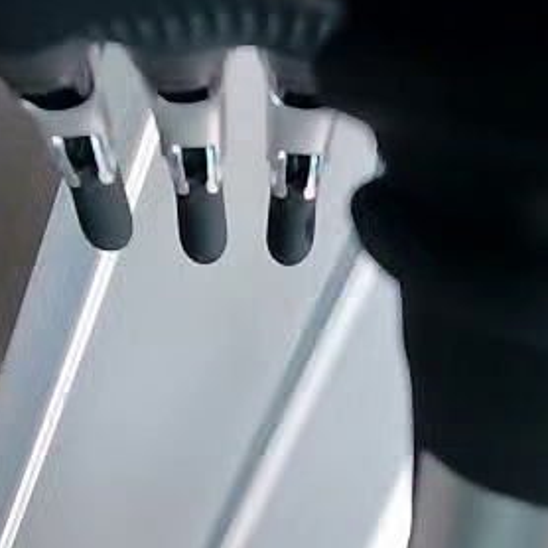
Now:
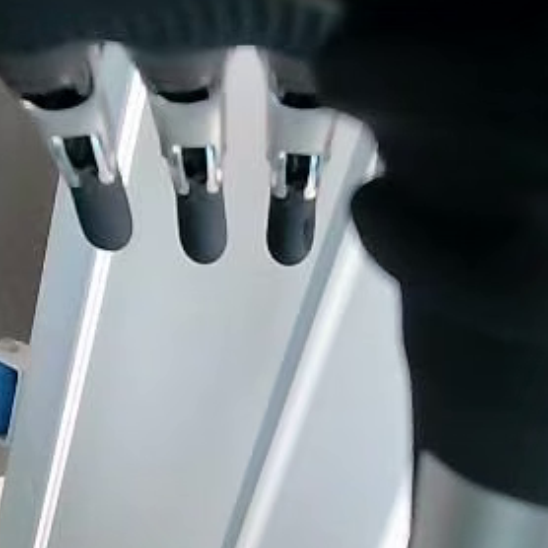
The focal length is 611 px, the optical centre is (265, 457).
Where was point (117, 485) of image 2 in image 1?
[75, 543]
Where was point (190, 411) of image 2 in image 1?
[158, 479]
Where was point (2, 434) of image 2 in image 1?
out of view
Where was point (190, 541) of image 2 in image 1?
out of view
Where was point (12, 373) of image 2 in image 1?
out of view
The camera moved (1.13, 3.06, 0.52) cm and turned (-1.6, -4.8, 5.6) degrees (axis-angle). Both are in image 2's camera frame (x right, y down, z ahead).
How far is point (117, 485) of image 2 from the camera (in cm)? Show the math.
Match in image 1: (75, 543)
Lens distortion: small
Corrected for the turn = (75, 543) rotated by (1.6, 4.8, -5.6) degrees = (139, 539)
Parallax in y = 539 - 485 = 54 px
Pixels from centre = 539 - 457 = 82 px
Depth = (focal length * move down - pixels from centre * move ahead) / parallax = (611 * 3.06 - 82 * 0.52) / 54 = (1869.66 - 42.64) / 54 = 1827.02 / 54 = 33.8 cm
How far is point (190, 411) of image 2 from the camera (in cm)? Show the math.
Match in image 1: (158, 479)
Lens distortion: small
Corrected for the turn = (158, 479) rotated by (1.6, 4.8, -5.6) degrees = (212, 470)
Parallax in y = 470 - 411 = 59 px
Pixels from centre = 470 - 457 = 13 px
Depth = (focal length * move down - pixels from centre * move ahead) / parallax = (611 * 3.06 - 13 * 0.52) / 59 = (1869.66 - 6.76) / 59 = 1862.9 / 59 = 31.6 cm
